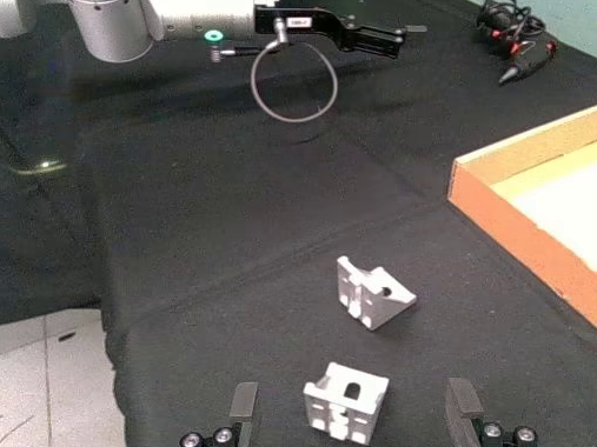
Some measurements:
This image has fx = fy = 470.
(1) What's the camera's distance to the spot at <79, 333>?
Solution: Estimated at 117.3 centimeters.
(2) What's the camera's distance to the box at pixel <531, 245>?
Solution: Estimated at 31.1 centimeters.
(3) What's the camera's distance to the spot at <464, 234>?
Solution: Estimated at 35.0 centimeters.
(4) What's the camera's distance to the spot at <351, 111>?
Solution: Estimated at 49.2 centimeters.
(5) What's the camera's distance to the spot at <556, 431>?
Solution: Estimated at 23.8 centimeters.
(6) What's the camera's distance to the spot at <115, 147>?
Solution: Estimated at 46.2 centimeters.
